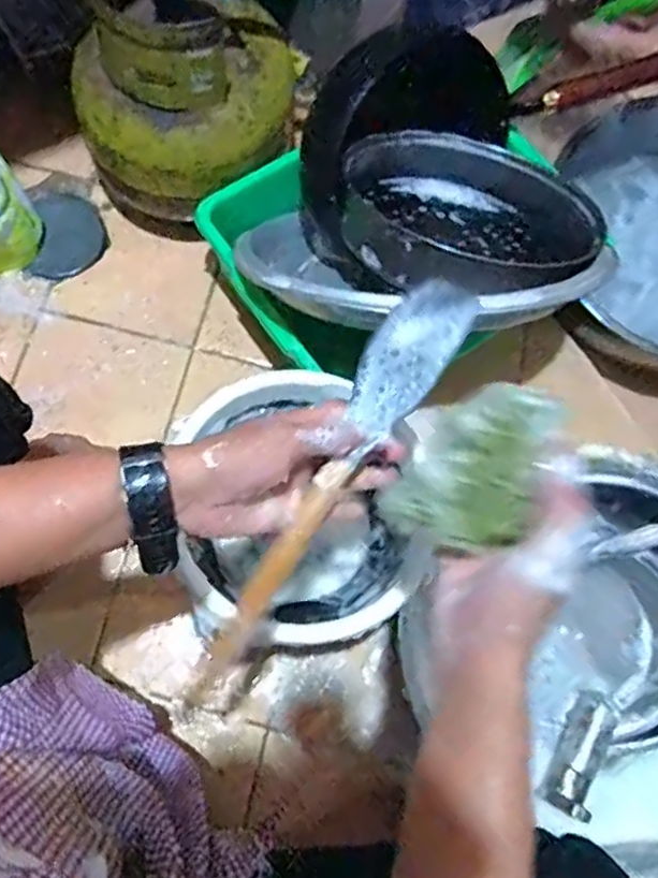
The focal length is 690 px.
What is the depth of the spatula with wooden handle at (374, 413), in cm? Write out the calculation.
Edge pixels: (469, 294), (185, 701)
Physical size ≈ 30.1 cm
Apparent size = √((469 − 185)² + (701 − 294)²) = 496 px
Depth = focal length × physical size / apparent size = 690 × 30.1 / 496 = 41.9 cm
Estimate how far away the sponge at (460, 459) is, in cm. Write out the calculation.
Edge pixels: (511, 382), (434, 549)
Physical size ≈ 9.7 cm
Apparent size = √((511 − 434)² + (549 − 382)²) = 184 px
Depth = focal length × physical size / apparent size = 690 × 9.7 / 184 = 36.4 cm
